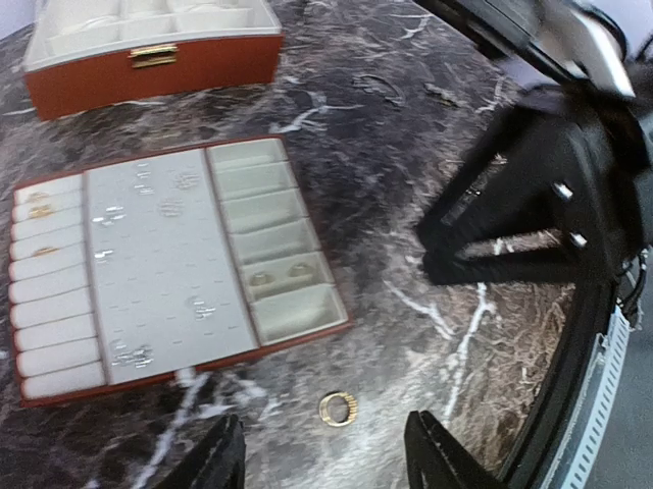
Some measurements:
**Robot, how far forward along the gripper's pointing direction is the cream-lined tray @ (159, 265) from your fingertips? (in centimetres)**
11.1 cm

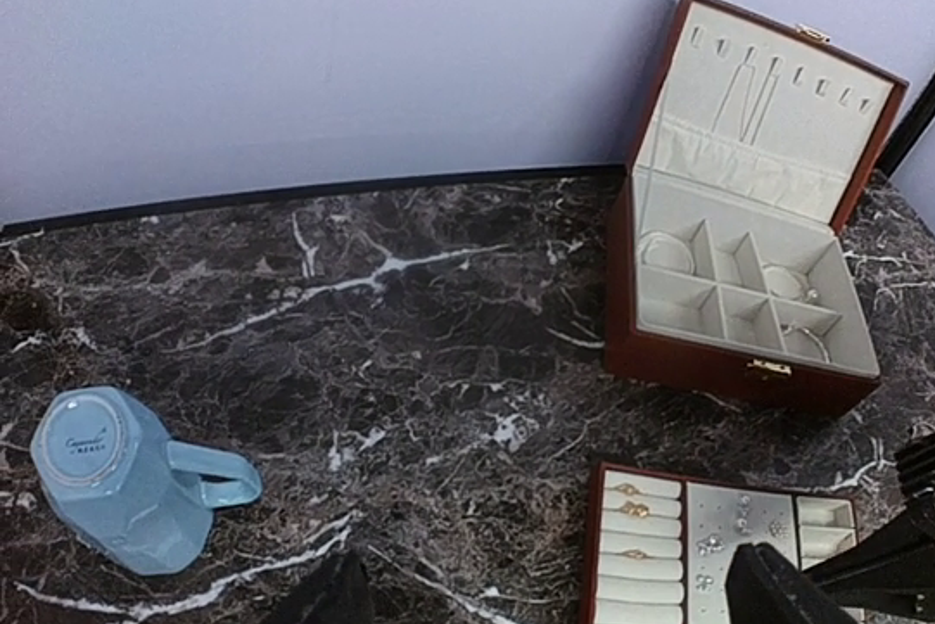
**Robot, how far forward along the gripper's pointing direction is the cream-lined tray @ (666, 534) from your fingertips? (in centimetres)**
18.6 cm

